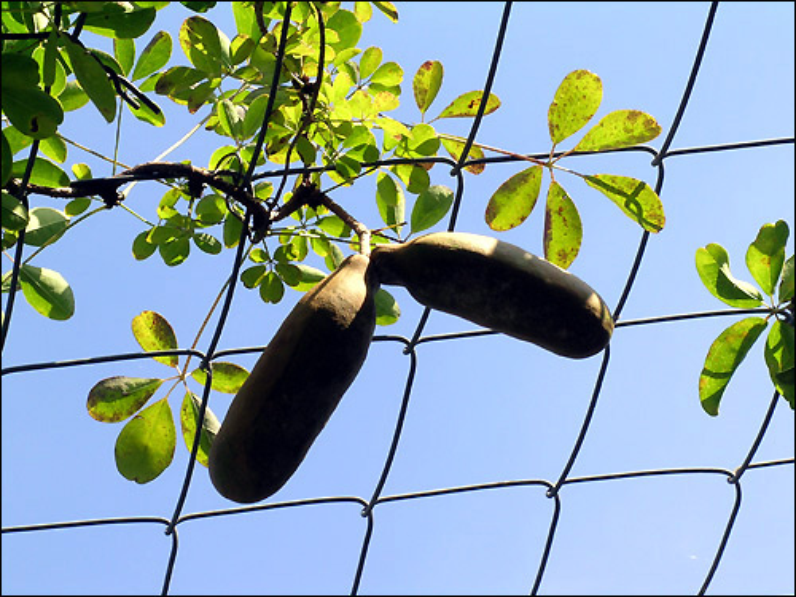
[request] What's the physical length of the green leaf seen at (726, 360)?
A. 2.4 centimetres
B. 5.0 centimetres
C. 7.1 centimetres
D. 3.4 centimetres
[reply] B
[request] distance from camera to the dark elongated fruit seen at (296, 386)?
A. 109.3 centimetres
B. 60.9 centimetres
[reply] B
[request] Next: overall length of the dark elongated fruit seen at (296, 386).
A. 16.8 centimetres
B. 11.8 centimetres
[reply] B
[request] need distance the yellowing leaf seen at (561, 228) to the green leaf seen at (726, 360)
A. 20.2 centimetres
B. 10.1 centimetres
[reply] B
[request] What gripper opening do I need for the yellowing leaf seen at (561, 228)?
A. 3.8 centimetres
B. 1.8 centimetres
[reply] B
[request] Say the depth of the yellowing leaf seen at (561, 228).
A. 18.2 centimetres
B. 9.3 centimetres
C. 35.5 centimetres
D. 69.3 centimetres
[reply] D
